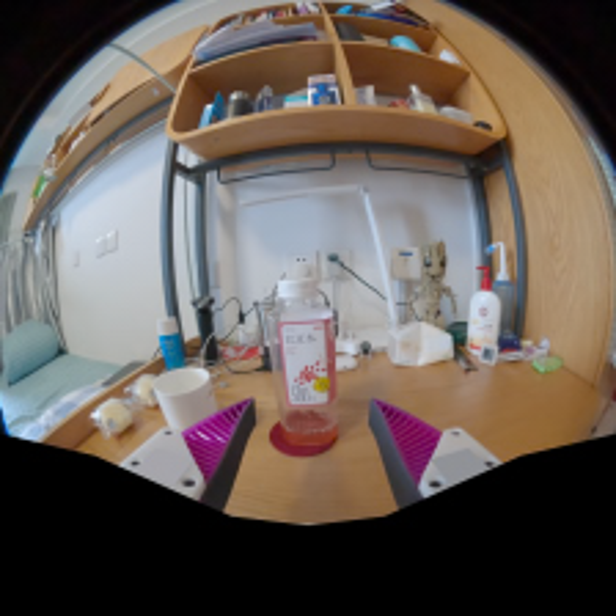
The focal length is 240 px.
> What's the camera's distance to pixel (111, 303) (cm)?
I'd say 74.2 centimetres.
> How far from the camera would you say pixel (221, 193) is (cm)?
Its depth is about 62.6 centimetres.
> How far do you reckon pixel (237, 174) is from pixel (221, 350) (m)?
The distance is about 0.490 metres.
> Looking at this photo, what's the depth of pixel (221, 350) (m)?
Roughly 0.583 metres.
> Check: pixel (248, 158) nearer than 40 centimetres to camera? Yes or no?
no
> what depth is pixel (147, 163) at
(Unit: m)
0.633 metres, roughly.
